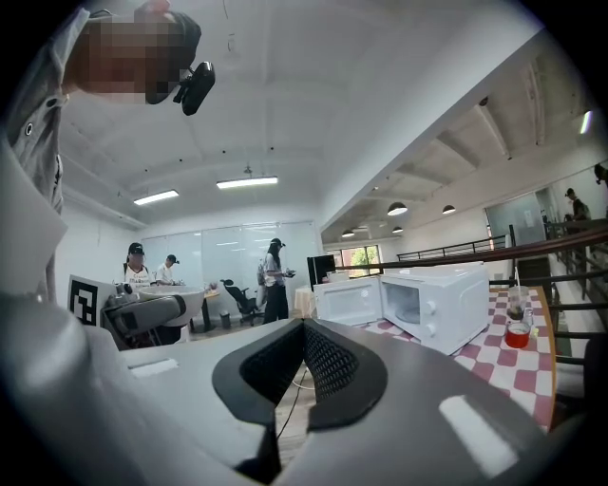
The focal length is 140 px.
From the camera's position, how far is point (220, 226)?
3.50m

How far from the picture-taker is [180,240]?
322.6 centimetres

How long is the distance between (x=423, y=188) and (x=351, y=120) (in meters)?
4.63

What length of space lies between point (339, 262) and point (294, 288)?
3055mm

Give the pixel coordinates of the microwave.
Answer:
(439, 306)

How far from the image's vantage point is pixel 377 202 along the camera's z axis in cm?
544.6

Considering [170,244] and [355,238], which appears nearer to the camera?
[170,244]

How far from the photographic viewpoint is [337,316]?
0.70m

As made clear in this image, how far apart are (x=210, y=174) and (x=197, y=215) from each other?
4.014 feet

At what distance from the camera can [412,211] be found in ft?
17.63

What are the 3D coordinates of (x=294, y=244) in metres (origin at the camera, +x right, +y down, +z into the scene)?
(-0.279, -0.033, 3.820)

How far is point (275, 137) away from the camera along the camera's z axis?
8.089ft

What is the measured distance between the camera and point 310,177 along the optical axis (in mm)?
3904

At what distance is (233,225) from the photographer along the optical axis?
3.57 metres

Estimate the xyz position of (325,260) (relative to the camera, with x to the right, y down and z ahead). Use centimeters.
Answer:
(34.1, 24.4, 231.0)

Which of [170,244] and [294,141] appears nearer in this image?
[294,141]

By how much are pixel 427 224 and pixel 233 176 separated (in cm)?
708.3
